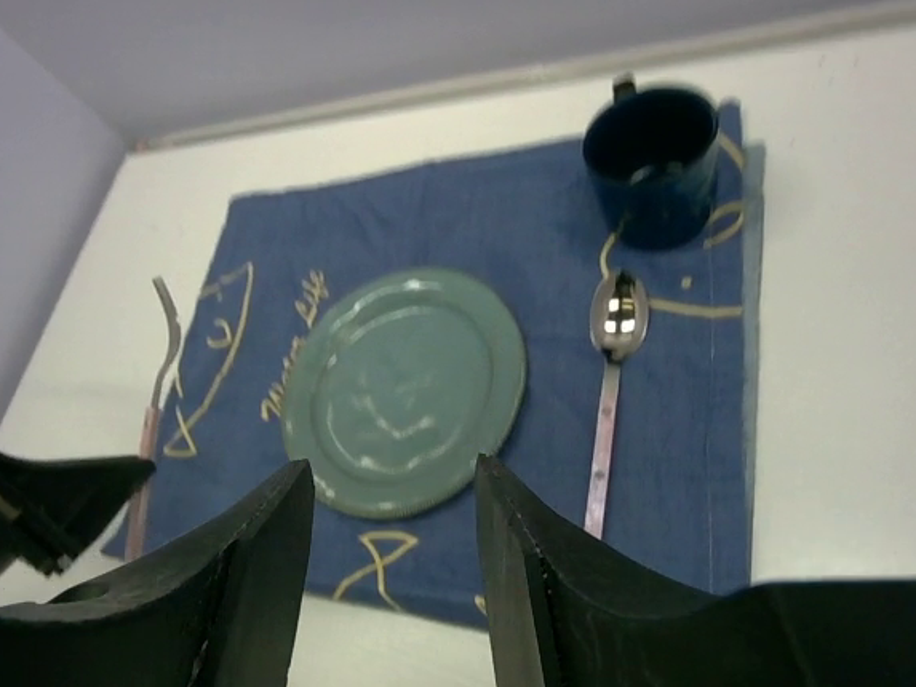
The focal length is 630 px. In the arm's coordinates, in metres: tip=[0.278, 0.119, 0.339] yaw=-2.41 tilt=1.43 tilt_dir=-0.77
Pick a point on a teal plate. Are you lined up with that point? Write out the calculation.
Teal plate: pixel (406, 382)
Spot straight below the gripper: (615, 644)
Offset right in the image ≈ -0.133 m
Offset up in the image ≈ 0.211 m
Image right, in the arm's axes = (cos(yaw), sin(yaw)) = (cos(-2.41), sin(-2.41)) = (-0.744, -0.668)
Image up, in the arm's axes = (-sin(yaw), cos(yaw)) = (0.668, -0.744)
Move = offset right × image right + offset up × image up = -0.133 × (-0.744, -0.668) + 0.211 × (0.668, -0.744) = (0.240, -0.068) m
Goal = tip + move = (0.278, 0.119) + (0.240, -0.068) = (0.518, 0.051) m
Distance to move = √(0.240² + (-0.068)²) = 0.249 m
Lined up (within 0.02 m)? 0.249 ≥ 0.02, so no
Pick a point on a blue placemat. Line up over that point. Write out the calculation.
Blue placemat: pixel (510, 216)
Spot straight below the gripper: (615, 644)
Offset right in the image ≈ -0.029 m
Offset up in the image ≈ 0.346 m
Image right, in the arm's axes = (cos(yaw), sin(yaw)) = (cos(-2.41), sin(-2.41)) = (-0.744, -0.668)
Image up, in the arm's axes = (-sin(yaw), cos(yaw)) = (0.668, -0.744)
Move = offset right × image right + offset up × image up = -0.029 × (-0.744, -0.668) + 0.346 × (0.668, -0.744) = (0.253, -0.238) m
Goal = tip + move = (0.278, 0.119) + (0.253, -0.238) = (0.531, -0.119) m
Distance to move = √(0.253² + (-0.238)²) = 0.347 m
Lined up before moving (within 0.02 m)? 0.347 ≥ 0.02, so no
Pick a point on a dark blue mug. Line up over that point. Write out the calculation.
Dark blue mug: pixel (653, 142)
Spot straight below the gripper: (615, 644)
Offset right in the image ≈ 0.091 m
Offset up in the image ≈ 0.332 m
Image right, in the arm's axes = (cos(yaw), sin(yaw)) = (cos(-2.41), sin(-2.41)) = (-0.744, -0.668)
Image up, in the arm's axes = (-sin(yaw), cos(yaw)) = (0.668, -0.744)
Move = offset right × image right + offset up × image up = 0.091 × (-0.744, -0.668) + 0.332 × (0.668, -0.744) = (0.154, -0.308) m
Goal = tip + move = (0.278, 0.119) + (0.154, -0.308) = (0.432, -0.189) m
Distance to move = √(0.154² + (-0.308)²) = 0.344 m
Lined up before moving (within 0.02 m)? 0.344 ≥ 0.02, so no
